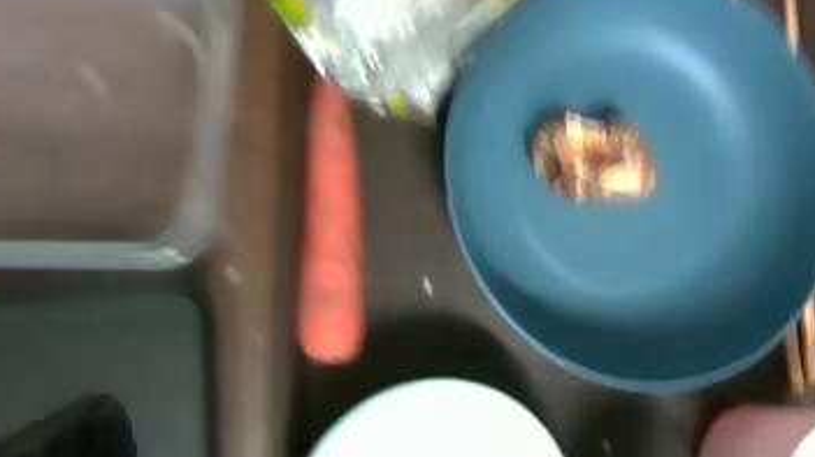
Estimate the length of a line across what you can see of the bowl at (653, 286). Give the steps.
Actual span ≈ 20.2 cm
Opposite edges: (523, 1), (768, 351)
Apparent span = √((768 − 523)² + (351 − 1)²) = 427 px
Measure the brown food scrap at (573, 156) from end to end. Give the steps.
Actual span ≈ 5.7 cm
Opposite edges: (532, 158), (648, 153)
Apparent span = √((648 − 532)² + (158 − 153)²) = 116 px
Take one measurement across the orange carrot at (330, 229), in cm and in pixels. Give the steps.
Actual span ≈ 12.7 cm
Opposite edges: (330, 84), (330, 363)
Apparent span = 363 − 84 = 279 px
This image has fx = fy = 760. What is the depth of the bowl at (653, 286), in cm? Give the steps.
Depth = focal length × actual span / apparent span = 760 × 20.2 / 427 = 36.0 cm
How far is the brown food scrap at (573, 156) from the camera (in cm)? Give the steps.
Depth = focal length × actual span / apparent span = 760 × 5.7 / 116 = 37.3 cm
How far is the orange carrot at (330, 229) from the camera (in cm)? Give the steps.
Depth = focal length × actual span / apparent span = 760 × 12.7 / 279 = 34.6 cm
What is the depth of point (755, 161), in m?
0.406
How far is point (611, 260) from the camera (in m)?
0.391
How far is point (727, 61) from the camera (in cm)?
39.8
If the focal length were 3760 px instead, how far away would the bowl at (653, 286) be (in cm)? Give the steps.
Depth = focal length × actual span / apparent span = 3760 × 20.2 / 427 = 177.9 cm
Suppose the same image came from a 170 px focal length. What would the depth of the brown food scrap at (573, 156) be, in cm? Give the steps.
Depth = focal length × actual span / apparent span = 170 × 5.7 / 116 = 8.4 cm
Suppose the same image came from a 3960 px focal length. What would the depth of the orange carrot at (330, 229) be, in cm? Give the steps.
Depth = focal length × actual span / apparent span = 3960 × 12.7 / 279 = 180.3 cm
